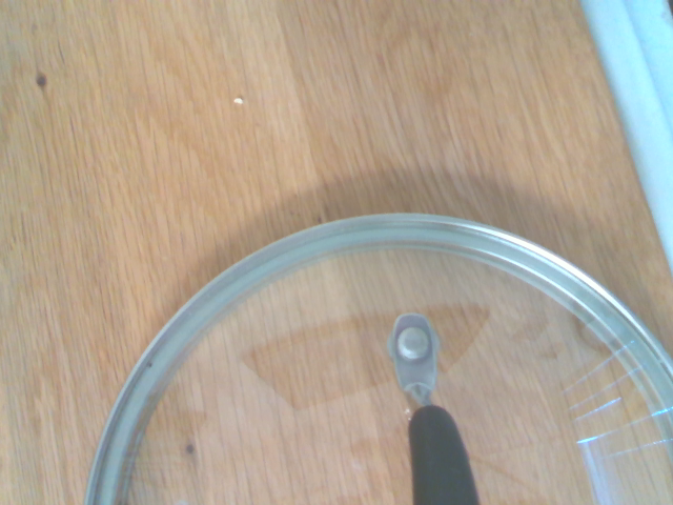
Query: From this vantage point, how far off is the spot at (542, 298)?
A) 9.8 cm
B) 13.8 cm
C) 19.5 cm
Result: C) 19.5 cm
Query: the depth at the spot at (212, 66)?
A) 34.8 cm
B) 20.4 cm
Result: B) 20.4 cm
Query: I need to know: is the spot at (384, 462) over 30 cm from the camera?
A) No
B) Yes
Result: A) No
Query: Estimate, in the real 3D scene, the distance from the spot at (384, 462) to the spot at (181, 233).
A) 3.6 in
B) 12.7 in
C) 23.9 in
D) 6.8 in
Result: A) 3.6 in
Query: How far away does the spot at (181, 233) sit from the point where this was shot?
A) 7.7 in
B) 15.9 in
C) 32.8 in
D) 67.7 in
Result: A) 7.7 in
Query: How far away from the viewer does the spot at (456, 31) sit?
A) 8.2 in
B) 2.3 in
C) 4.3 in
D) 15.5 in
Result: A) 8.2 in
